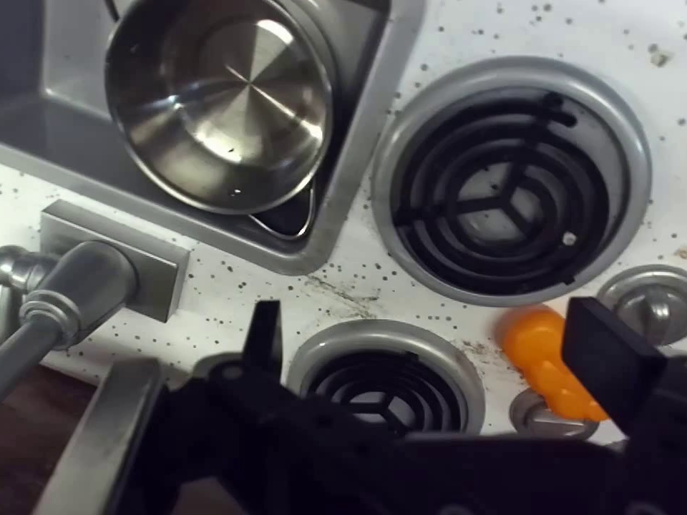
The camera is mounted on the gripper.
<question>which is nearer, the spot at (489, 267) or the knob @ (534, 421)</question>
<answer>Looks like the spot at (489, 267).</answer>
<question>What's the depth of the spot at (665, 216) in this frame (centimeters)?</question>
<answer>26.6 centimeters.</answer>
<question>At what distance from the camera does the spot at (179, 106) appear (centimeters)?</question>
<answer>30.5 centimeters.</answer>
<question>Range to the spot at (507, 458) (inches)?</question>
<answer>3.6 inches from the camera.</answer>
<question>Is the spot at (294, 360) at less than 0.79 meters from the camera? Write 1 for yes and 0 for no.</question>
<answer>1</answer>
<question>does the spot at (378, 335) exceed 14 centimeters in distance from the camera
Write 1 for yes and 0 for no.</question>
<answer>1</answer>
